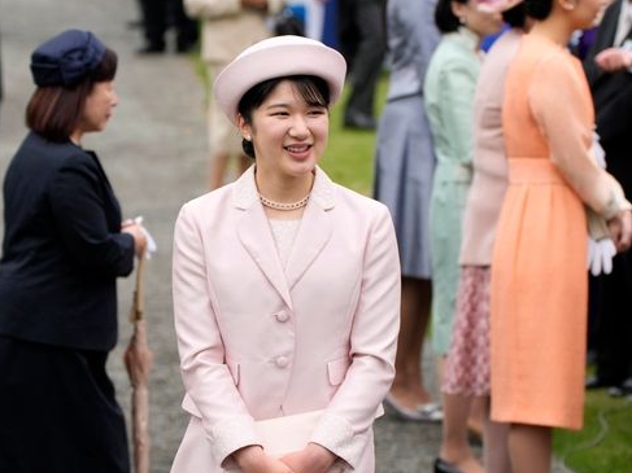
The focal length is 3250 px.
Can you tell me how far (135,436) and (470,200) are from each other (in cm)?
179

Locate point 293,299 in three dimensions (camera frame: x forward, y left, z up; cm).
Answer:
(789, 5, -15)

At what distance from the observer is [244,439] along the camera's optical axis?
25.2ft

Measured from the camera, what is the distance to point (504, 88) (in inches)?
452

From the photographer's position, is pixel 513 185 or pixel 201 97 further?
pixel 201 97

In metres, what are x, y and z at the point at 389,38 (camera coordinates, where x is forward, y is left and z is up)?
(15.82, -0.36, 0.97)

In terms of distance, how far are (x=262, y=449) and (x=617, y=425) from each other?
24.3ft

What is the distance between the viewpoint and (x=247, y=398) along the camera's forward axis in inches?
313

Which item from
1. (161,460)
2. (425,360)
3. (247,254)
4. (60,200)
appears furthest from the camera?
(425,360)

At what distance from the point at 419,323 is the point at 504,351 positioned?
13.6 ft

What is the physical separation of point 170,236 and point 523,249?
10616 millimetres

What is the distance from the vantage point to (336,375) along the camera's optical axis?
7985mm

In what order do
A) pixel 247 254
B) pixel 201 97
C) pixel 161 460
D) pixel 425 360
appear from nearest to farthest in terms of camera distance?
pixel 247 254
pixel 161 460
pixel 425 360
pixel 201 97

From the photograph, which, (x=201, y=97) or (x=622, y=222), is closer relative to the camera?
(x=622, y=222)

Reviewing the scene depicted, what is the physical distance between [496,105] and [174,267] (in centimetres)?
379

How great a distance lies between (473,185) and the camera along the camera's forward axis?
12391mm

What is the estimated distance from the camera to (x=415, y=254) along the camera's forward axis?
1524 centimetres

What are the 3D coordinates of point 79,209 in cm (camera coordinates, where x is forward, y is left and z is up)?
(1068, 78, 9)

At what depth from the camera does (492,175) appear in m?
12.1

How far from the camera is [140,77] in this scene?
32037 millimetres

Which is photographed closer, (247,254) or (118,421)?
(247,254)

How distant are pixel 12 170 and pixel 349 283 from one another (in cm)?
330

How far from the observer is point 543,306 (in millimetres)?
11126
